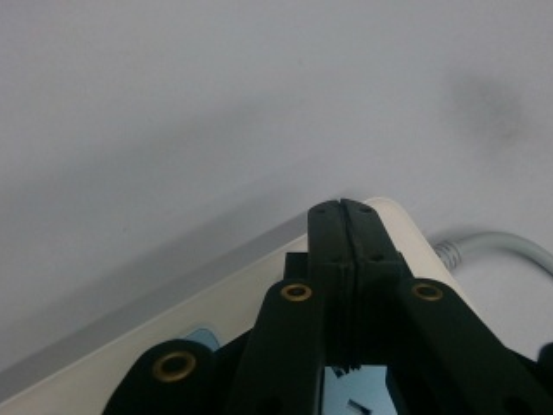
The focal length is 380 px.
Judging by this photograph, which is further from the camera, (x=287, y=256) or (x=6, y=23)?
(x=6, y=23)

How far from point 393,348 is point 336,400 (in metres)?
0.05

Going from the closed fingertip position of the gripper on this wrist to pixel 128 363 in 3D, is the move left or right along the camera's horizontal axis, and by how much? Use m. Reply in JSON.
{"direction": "left", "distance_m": 0.060}

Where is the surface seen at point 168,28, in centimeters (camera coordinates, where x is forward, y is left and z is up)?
(19.6, 5.5, 9.2)

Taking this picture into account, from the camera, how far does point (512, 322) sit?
164mm

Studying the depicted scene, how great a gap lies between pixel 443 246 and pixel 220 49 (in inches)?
5.86

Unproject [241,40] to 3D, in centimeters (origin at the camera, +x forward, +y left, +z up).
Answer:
(20.2, 1.9, 8.9)

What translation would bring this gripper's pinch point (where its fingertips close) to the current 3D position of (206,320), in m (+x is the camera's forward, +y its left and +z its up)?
(0.004, 0.039, -0.027)

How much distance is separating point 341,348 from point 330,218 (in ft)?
0.11

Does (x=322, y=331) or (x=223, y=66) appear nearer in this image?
(x=322, y=331)

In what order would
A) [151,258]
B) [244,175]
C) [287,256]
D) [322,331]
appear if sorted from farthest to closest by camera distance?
1. [244,175]
2. [151,258]
3. [287,256]
4. [322,331]

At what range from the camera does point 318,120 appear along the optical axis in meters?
0.19

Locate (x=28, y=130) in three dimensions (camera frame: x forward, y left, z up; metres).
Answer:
(0.163, 0.102, 0.032)

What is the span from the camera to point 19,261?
143mm

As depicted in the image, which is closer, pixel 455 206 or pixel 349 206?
pixel 349 206

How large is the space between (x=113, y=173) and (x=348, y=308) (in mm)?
122

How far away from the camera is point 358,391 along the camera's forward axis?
111 millimetres

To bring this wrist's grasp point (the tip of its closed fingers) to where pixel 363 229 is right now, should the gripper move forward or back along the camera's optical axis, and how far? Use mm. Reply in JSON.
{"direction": "back", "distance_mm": 22}

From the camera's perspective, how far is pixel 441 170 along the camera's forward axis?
0.628 feet

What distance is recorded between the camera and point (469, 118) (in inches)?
8.25

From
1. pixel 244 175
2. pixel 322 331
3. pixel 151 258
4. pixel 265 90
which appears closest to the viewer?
pixel 322 331

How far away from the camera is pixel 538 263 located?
176mm

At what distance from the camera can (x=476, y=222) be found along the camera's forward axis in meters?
0.18

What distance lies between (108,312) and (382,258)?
107 mm

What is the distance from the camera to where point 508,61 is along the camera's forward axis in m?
0.24

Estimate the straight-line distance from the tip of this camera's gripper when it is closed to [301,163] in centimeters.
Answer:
7.2

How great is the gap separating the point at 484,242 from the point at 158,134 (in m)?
0.16
